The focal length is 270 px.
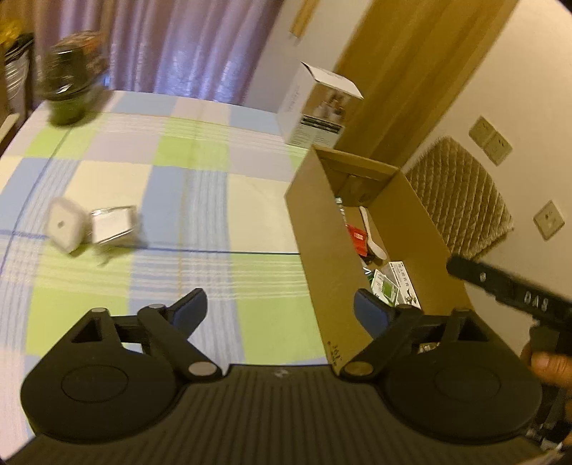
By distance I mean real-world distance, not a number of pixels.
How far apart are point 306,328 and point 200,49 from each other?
146.2cm

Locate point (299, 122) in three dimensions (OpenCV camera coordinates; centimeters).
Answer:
(4.1, -24.6, 58.7)

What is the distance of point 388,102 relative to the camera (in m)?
0.756

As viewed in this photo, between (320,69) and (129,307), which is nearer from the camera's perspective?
(129,307)

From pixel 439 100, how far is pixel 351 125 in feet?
1.225

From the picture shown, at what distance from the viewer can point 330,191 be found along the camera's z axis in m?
0.362

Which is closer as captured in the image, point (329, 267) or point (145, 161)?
point (329, 267)

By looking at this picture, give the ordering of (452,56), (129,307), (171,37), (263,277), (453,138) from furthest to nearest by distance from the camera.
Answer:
(171,37)
(453,138)
(452,56)
(263,277)
(129,307)

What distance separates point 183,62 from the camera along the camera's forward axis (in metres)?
1.212

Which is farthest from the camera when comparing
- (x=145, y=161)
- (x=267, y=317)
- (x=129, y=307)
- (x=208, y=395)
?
(x=145, y=161)

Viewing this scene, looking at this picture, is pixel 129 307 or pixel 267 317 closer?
pixel 129 307

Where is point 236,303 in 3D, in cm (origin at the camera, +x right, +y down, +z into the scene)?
(-6.1, 10.2, 35.1)

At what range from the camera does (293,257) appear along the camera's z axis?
43.8cm

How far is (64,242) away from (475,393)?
1.345ft

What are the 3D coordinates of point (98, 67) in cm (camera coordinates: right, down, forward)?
(-39.7, -34.9, 39.9)

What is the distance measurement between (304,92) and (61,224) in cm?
53.8

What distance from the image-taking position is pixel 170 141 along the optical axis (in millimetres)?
494

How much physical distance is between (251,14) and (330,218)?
131.8 cm

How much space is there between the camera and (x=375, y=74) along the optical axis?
66.2cm

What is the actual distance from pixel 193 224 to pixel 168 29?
1.301 m

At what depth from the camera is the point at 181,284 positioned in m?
0.337

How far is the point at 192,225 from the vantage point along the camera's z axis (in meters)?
0.399

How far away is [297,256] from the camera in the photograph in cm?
44.3
